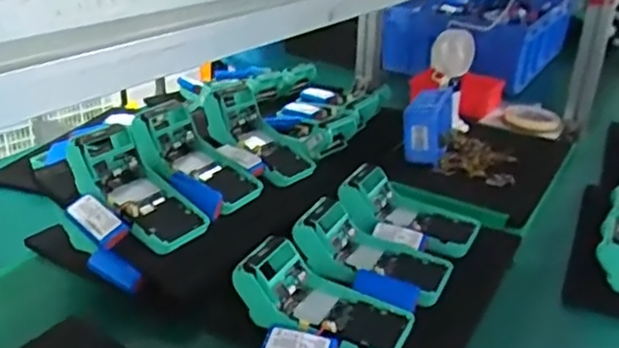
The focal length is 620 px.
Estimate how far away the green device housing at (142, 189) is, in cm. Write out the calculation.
Opposite edges: (83, 134), (181, 246)
True span ~ 16.8 cm
Span in the image = sqrt((181 - 83)**2 + (246 - 134)**2) = 149 px
Distance = focal length * true span / span in the image = 620 * 16.8 / 149 = 69.9 cm
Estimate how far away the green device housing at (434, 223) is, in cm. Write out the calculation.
Opposite edges: (342, 183), (467, 252)
True span ~ 18.0 cm
Span in the image = sqrt((467 - 342)**2 + (252 - 183)**2) = 143 px
Distance = focal length * true span / span in the image = 620 * 18.0 / 143 = 78.0 cm
